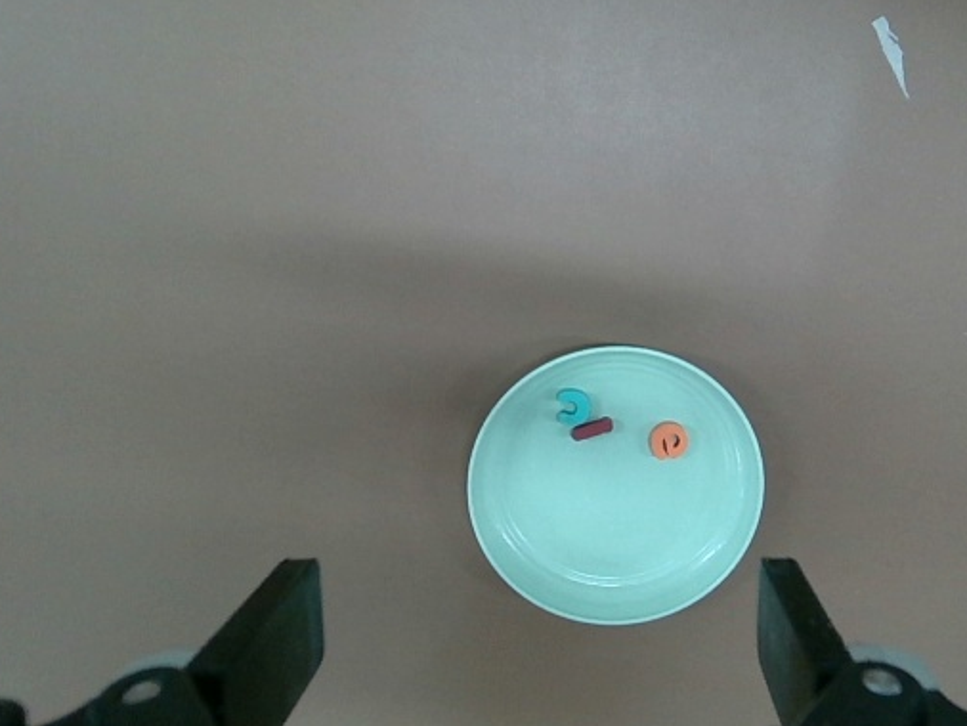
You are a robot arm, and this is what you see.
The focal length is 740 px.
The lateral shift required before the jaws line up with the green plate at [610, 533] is 1.0 in to the right.
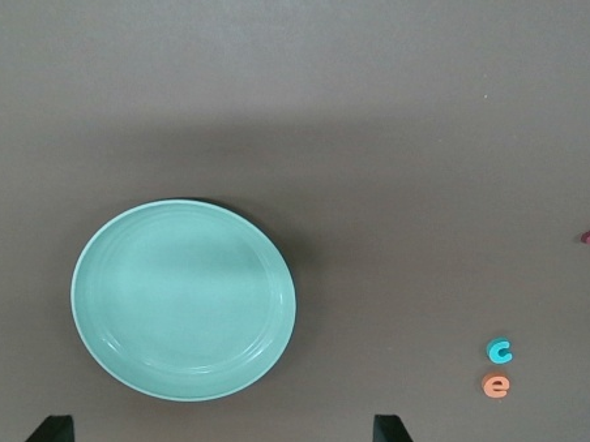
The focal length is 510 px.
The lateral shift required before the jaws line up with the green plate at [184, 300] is 2.3 in to the left.
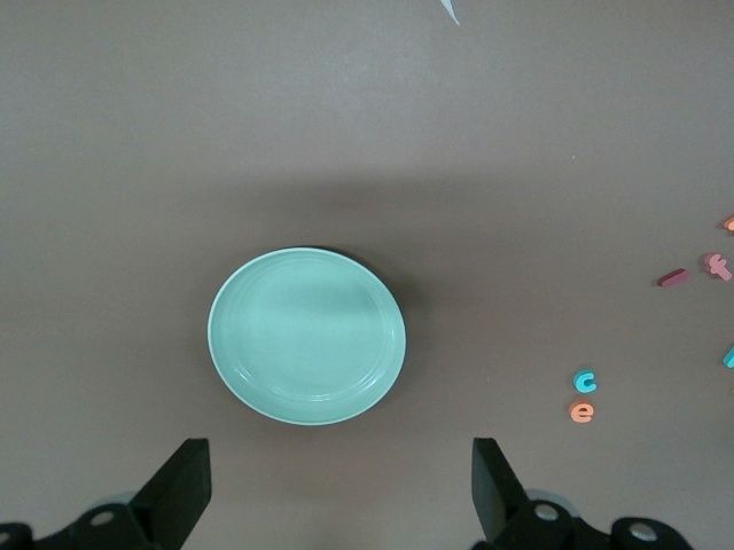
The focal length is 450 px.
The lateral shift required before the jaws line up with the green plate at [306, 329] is 2.2 in to the left.
